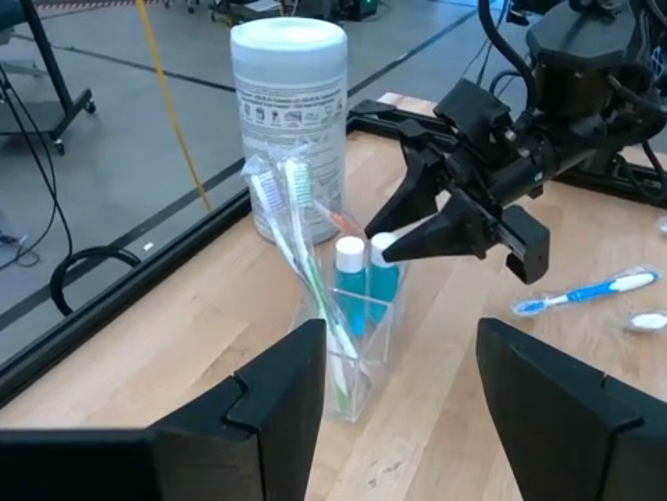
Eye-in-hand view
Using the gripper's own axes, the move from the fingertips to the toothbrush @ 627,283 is 268 millimeters to the right, 130 millimeters down and 330 millimeters forward.
